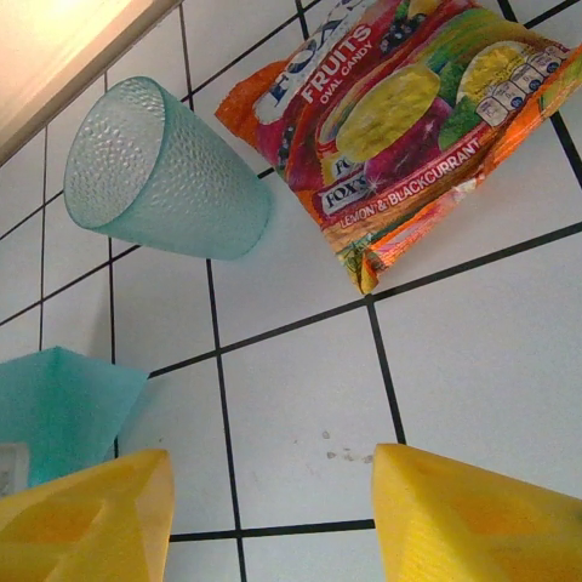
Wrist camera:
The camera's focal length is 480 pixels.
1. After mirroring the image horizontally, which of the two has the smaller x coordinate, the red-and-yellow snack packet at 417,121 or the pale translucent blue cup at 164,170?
the red-and-yellow snack packet
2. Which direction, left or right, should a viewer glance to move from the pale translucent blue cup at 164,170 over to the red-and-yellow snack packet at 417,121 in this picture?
right
